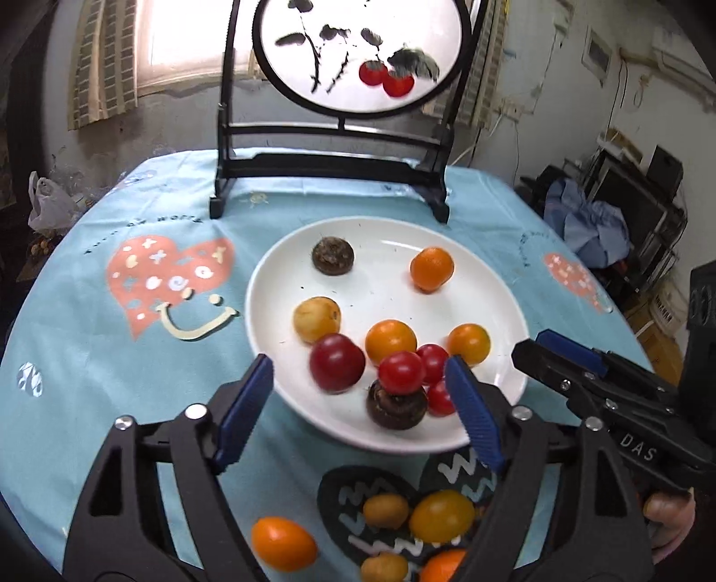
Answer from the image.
Check whether the red tomato at (401, 372) measures more than 5 cm from side to side. -> No.
i need the depth for the white oval plate
Answer in a sentence. -> That's 27.6 cm.
how far away is the red tomato at (401, 372) from the white oval plate at (376, 289)
Tell me briefly. -> approx 12.7 cm
Report the depth value at the dark wrinkled fruit at (396, 413). Answer in a sentence. -> That's 16.4 cm.
